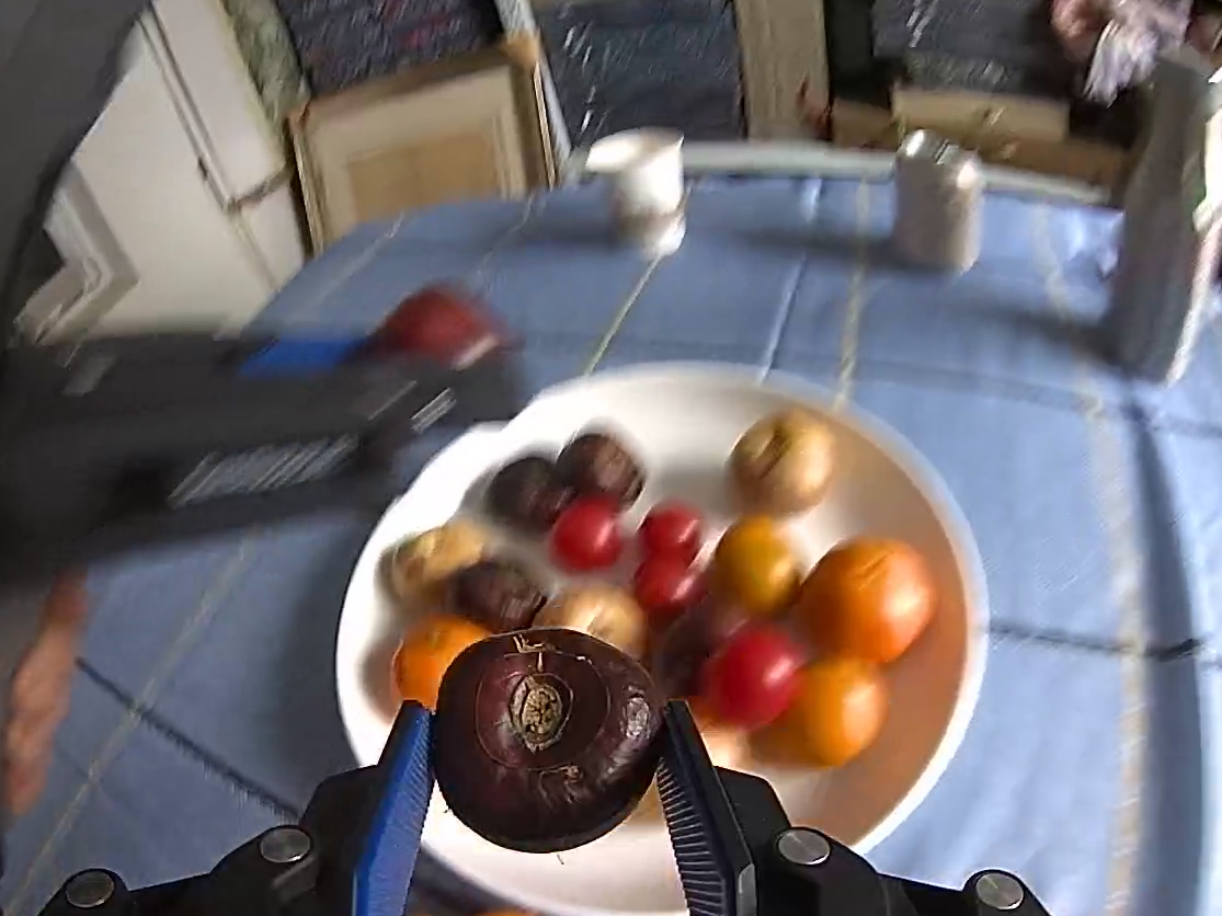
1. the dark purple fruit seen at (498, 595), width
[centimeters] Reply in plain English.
Somewhere near 3.4 cm.
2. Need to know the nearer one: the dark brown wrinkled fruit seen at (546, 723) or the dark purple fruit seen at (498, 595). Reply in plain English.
That would be the dark brown wrinkled fruit.
